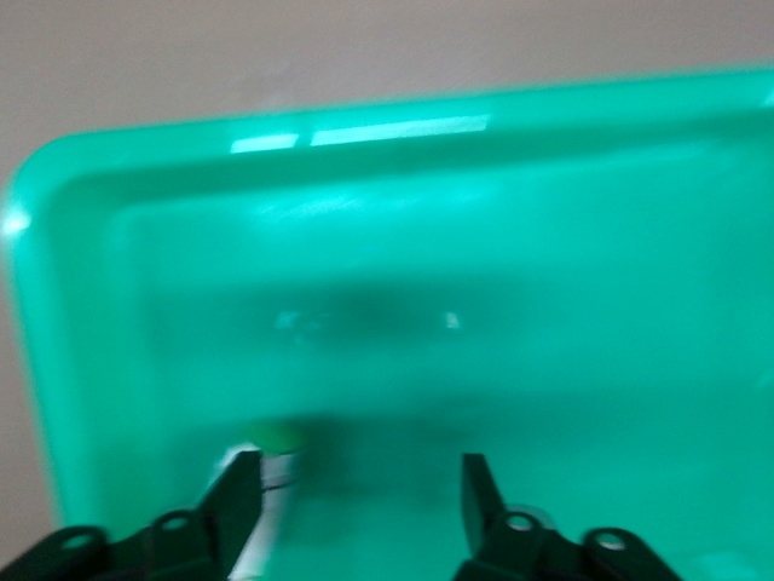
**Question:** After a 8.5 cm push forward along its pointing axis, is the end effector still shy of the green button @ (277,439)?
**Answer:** no

